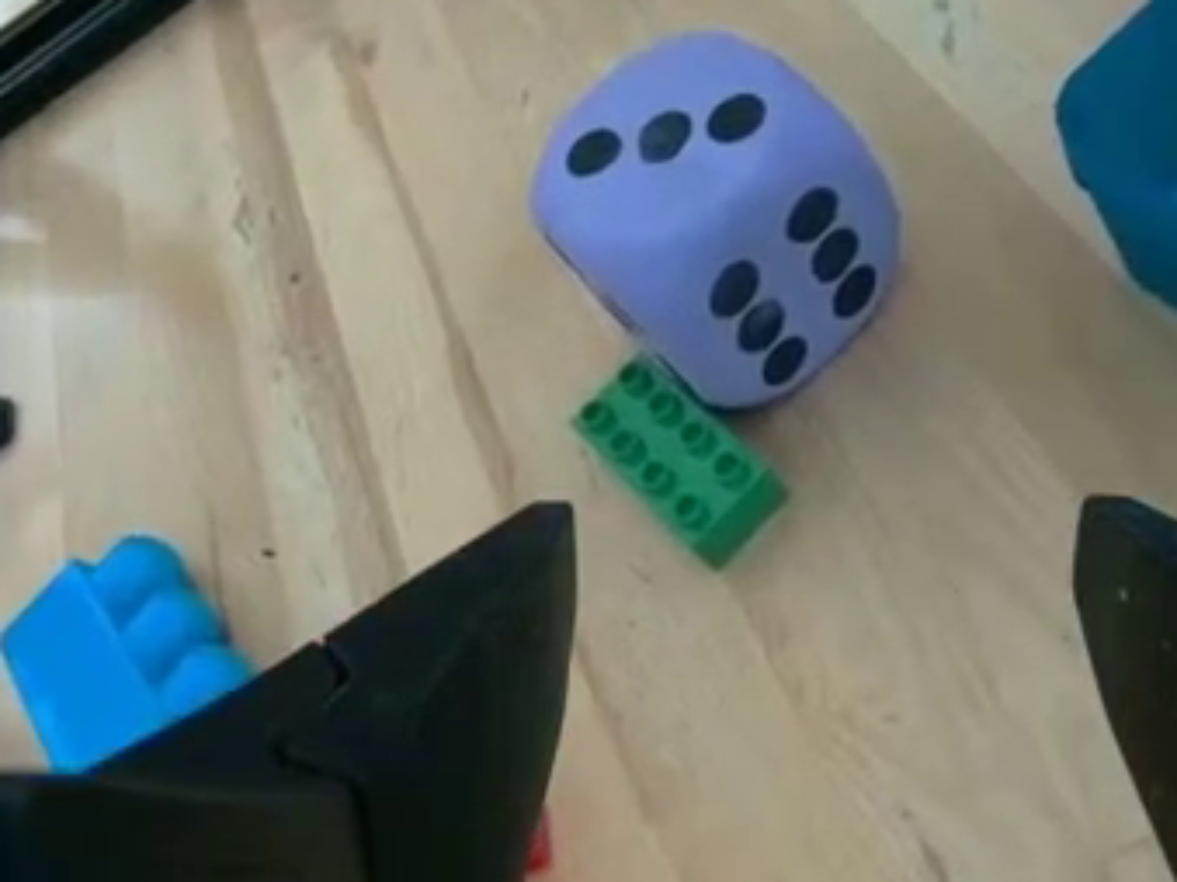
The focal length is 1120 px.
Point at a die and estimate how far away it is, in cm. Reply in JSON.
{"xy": [716, 223], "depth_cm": 28.6}
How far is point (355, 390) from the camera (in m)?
0.419
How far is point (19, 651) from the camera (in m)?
0.370
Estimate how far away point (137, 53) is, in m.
0.628
